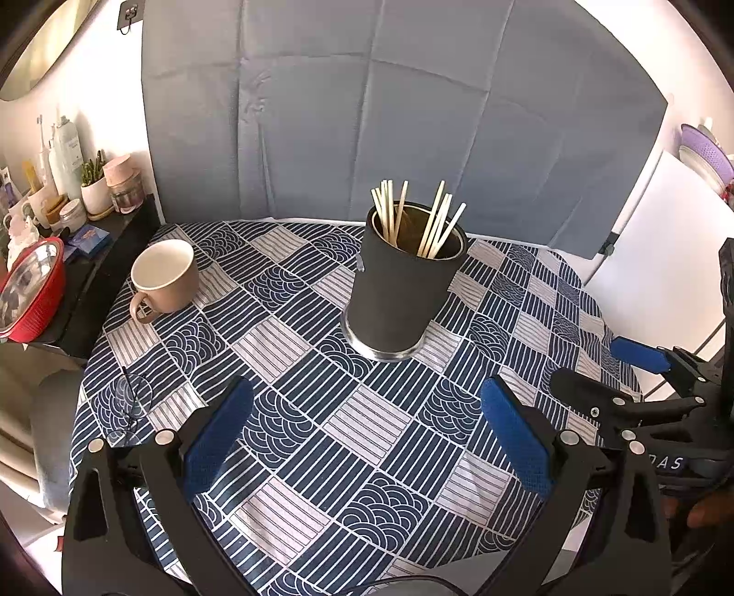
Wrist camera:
* **line length the surface at (451, 487) to the blue patterned cloth at (349, 440):** 129 mm
